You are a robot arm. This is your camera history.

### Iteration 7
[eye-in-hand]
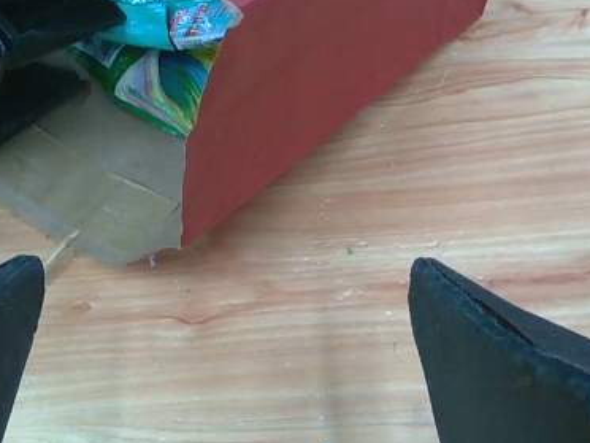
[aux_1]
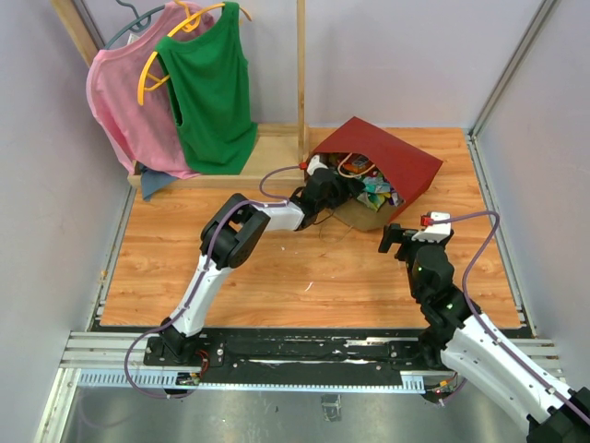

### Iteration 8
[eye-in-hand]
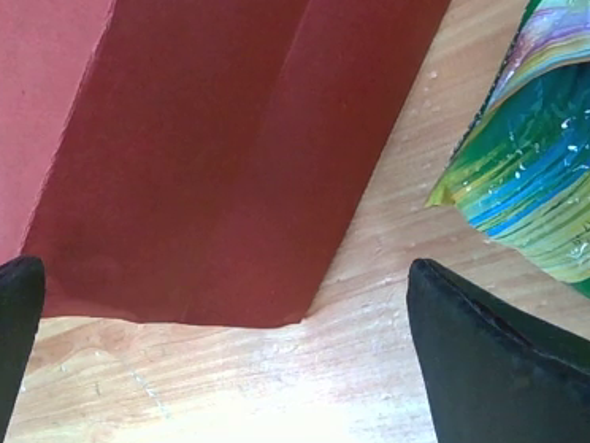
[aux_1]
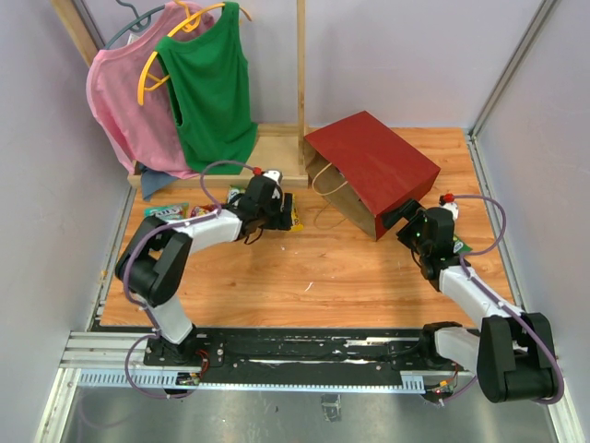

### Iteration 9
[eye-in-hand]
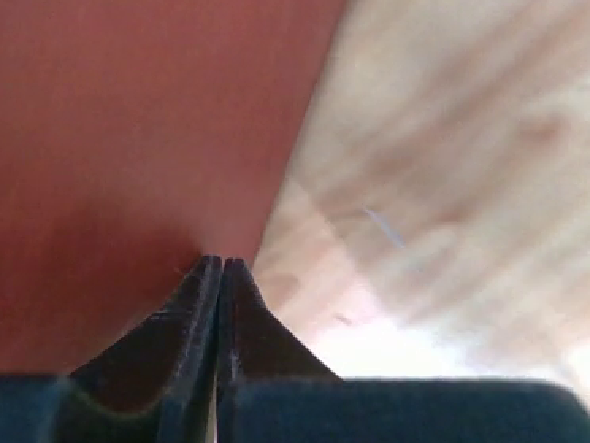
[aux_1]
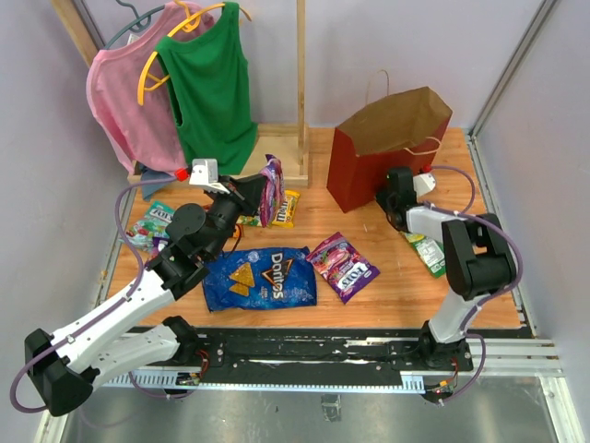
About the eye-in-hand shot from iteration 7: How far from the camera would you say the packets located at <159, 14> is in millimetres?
Approx. 311 mm
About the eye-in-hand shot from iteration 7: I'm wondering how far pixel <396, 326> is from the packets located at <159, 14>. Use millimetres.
Approx. 198 mm
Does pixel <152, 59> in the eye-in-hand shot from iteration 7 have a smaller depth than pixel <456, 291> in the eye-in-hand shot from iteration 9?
No
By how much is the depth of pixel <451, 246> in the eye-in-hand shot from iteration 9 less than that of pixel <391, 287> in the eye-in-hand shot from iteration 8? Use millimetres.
51 mm
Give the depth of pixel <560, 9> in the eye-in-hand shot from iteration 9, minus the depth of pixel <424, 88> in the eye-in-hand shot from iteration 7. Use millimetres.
-231 mm
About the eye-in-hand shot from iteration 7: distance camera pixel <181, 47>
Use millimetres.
Approx. 323 mm
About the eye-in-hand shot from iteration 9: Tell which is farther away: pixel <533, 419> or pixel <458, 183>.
Pixel <458, 183>
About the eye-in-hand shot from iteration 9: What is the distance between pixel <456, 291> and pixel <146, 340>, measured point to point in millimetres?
Approx. 96 mm
